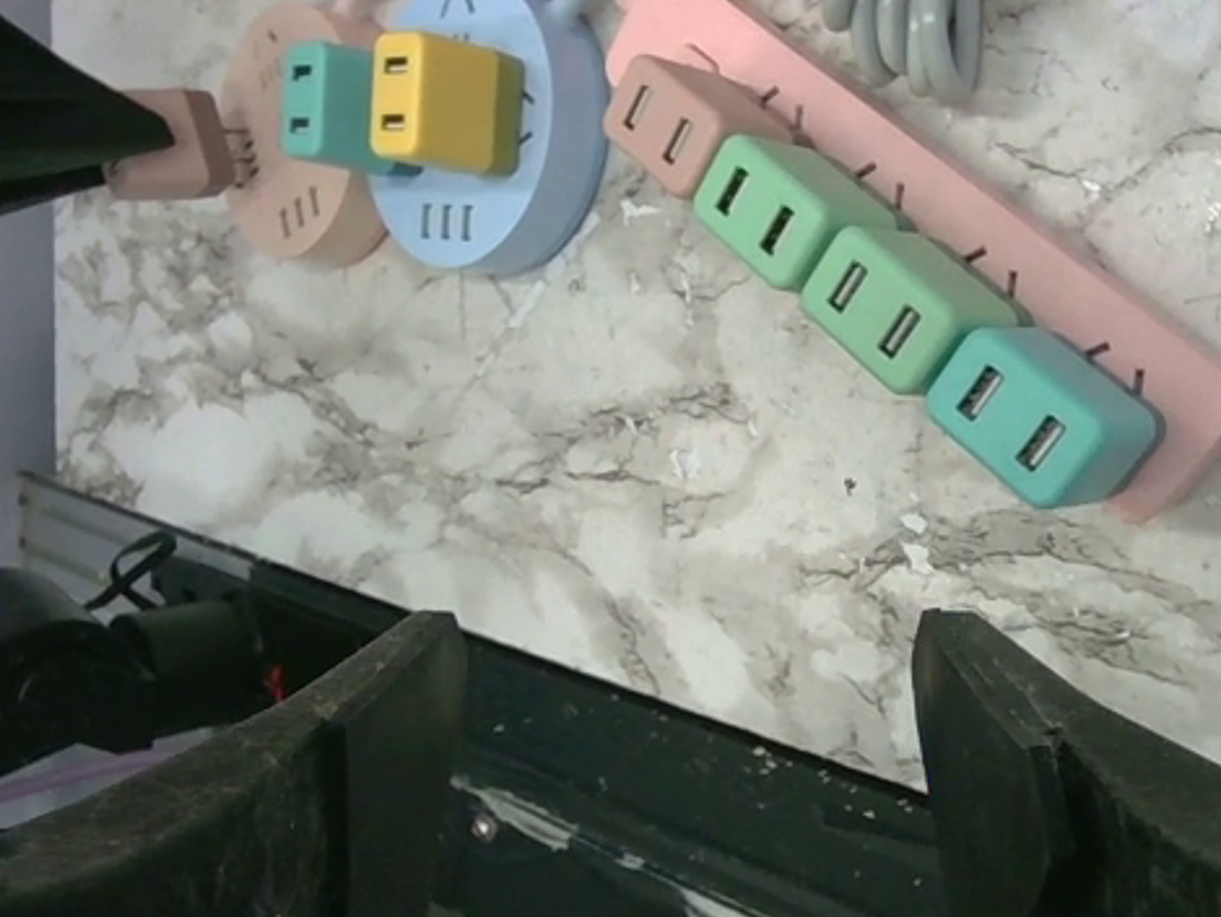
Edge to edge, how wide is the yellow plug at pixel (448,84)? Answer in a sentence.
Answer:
From the image, the width of the yellow plug at pixel (448,84) is estimated at 4.8 cm.
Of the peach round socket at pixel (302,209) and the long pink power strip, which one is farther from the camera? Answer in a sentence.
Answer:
Of the long pink power strip and the peach round socket at pixel (302,209), the one with the larger depth is the peach round socket.
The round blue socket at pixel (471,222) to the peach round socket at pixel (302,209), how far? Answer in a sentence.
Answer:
Measured in 3D, the distance from the round blue socket at pixel (471,222) to the peach round socket at pixel (302,209) is 10.9 cm.
